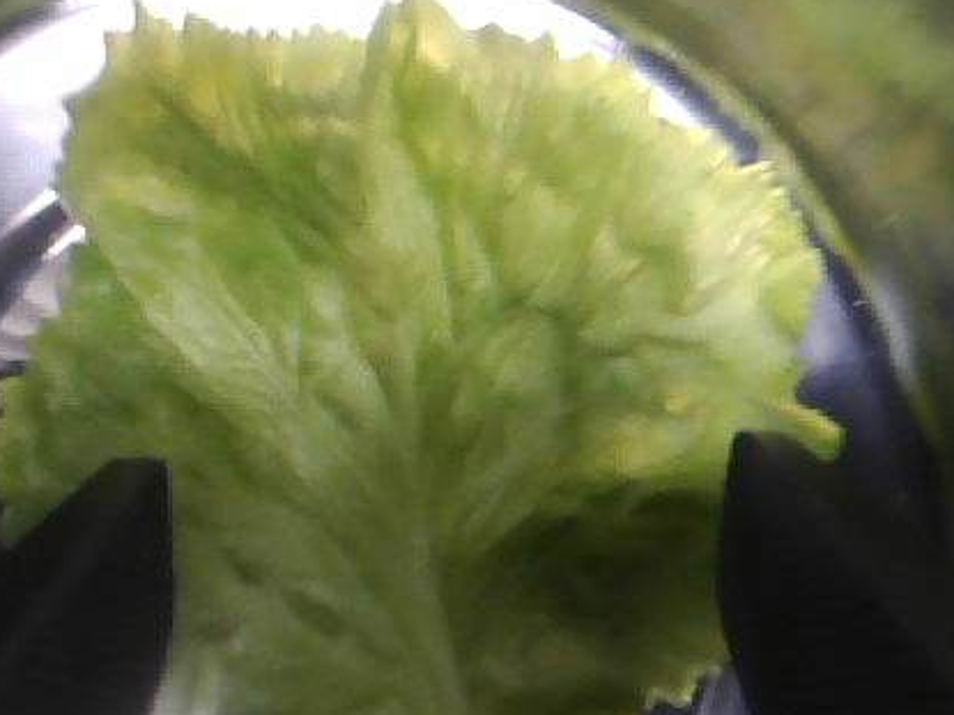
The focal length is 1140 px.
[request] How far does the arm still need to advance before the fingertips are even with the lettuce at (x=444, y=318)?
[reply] Around 1.2 cm forward.
